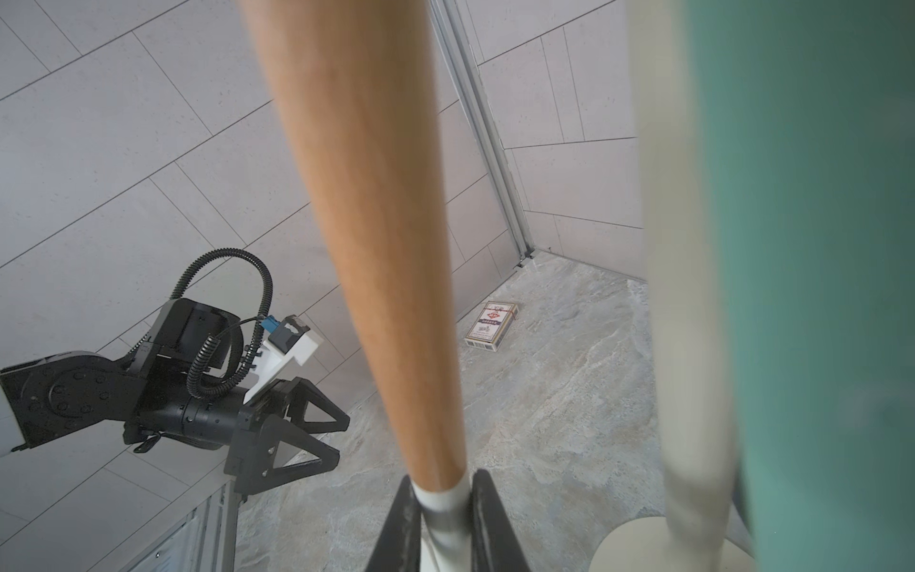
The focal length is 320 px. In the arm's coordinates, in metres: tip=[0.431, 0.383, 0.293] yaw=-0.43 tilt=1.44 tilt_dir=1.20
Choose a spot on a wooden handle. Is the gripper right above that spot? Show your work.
Wooden handle: pixel (344, 52)
Going straight down, the gripper lands: below the picture
Gap right in the picture ≈ 0.033 m
Gap up in the picture ≈ -0.005 m, after correcting for the viewing angle (in raw pixels, the point is above the landing spot)
Picture right, in the arm's axes = (cos(yaw), sin(yaw)) = (cos(-0.43), sin(-0.43)) = (0.909, -0.417)
Picture up, in the arm's axes = (-sin(yaw), cos(yaw)) = (0.417, 0.909)
Move = gap right * picture right + gap up * picture up = 0.033 * (0.909, -0.417) + (-0.005) * (0.417, 0.909) = (0.028, -0.018) m
New position = tip + move = (0.431, 0.383) + (0.028, -0.018) = (0.459, 0.365) m
Length of the move = sqrt(0.028^2 + (-0.018)^2) = 0.033 m
Lined up (within 0.02 m)? 0.033 >= 0.02, so no
